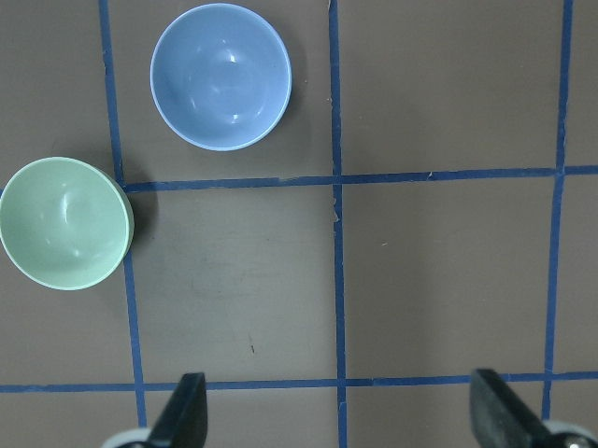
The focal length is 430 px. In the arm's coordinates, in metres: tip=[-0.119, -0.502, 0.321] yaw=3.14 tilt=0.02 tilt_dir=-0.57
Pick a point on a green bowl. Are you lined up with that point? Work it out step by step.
Green bowl: pixel (64, 222)
Spot straight below the gripper: (319, 246)
Gap right in the image ≈ -0.282 m
Gap up in the image ≈ 0.035 m
Image right, in the arm's axes = (cos(yaw), sin(yaw)) = (cos(3.14), sin(3.14)) = (-1.000, 0.002)
Image up, in the arm's axes = (-sin(yaw), cos(yaw)) = (-0.002, -1.000)
Move = gap right × image right + gap up × image up = -0.282 × (-1.000, 0.002) + 0.035 × (-0.002, -1.000) = (0.282, -0.036) m
New position = tip + move = (-0.119, -0.502) + (0.282, -0.036) = (0.163, -0.538) m
Distance to move = √(0.282² + (-0.036)²) = 0.284 m
Lined up (within 0.02 m)? 0.284 ≥ 0.02, so no
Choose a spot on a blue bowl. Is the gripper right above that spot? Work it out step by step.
Blue bowl: pixel (221, 76)
Spot straight below the gripper: (319, 246)
Gap right in the image ≈ -0.099 m
Gap up in the image ≈ 0.186 m
Image right, in the arm's axes = (cos(yaw), sin(yaw)) = (cos(3.14), sin(3.14)) = (-1.000, 0.002)
Image up, in the arm's axes = (-sin(yaw), cos(yaw)) = (-0.002, -1.000)
Move = gap right × image right + gap up × image up = -0.099 × (-1.000, 0.002) + 0.186 × (-0.002, -1.000) = (0.099, -0.186) m
New position = tip + move = (-0.119, -0.502) + (0.099, -0.186) = (-0.020, -0.688) m
Distance to move = √(0.099² + (-0.186)²) = 0.211 m
Lined up (within 0.02 m)? 0.211 ≥ 0.02, so no
